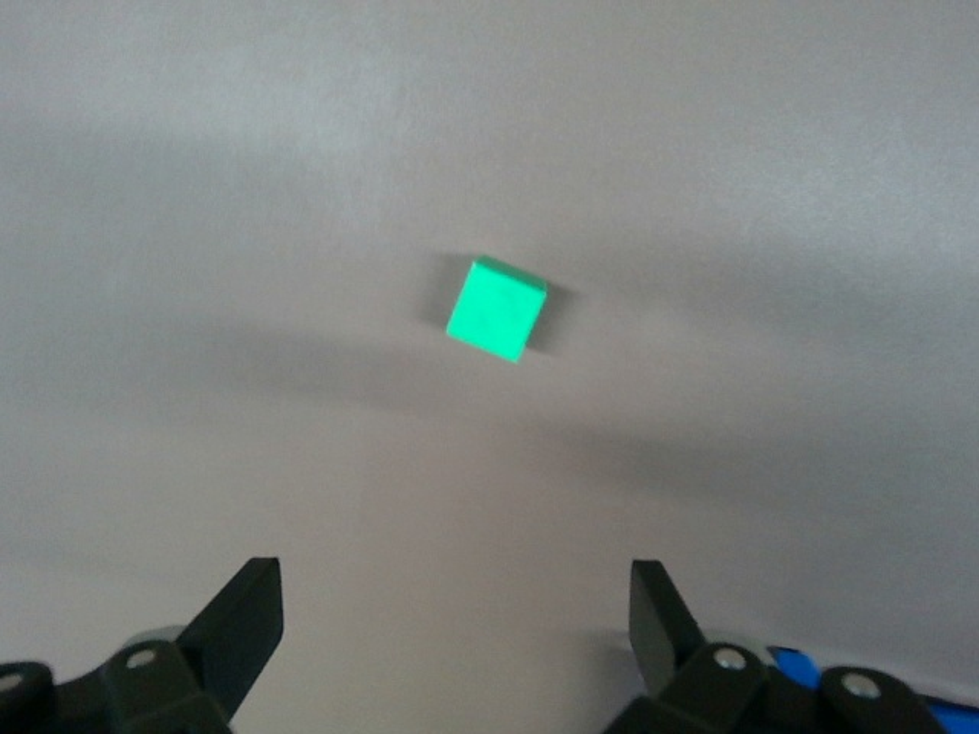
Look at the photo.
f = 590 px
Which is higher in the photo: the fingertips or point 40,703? In the photo, the fingertips appear higher than point 40,703.
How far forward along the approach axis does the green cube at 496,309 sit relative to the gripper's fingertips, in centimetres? 11.6 cm along the approach axis.
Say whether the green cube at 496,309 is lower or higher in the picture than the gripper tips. In the picture, the green cube at 496,309 appears higher than the gripper tips.
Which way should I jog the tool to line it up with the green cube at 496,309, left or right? The green cube at 496,309? right.
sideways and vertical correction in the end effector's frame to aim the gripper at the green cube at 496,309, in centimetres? Go 1.1 cm right and 8.2 cm up.
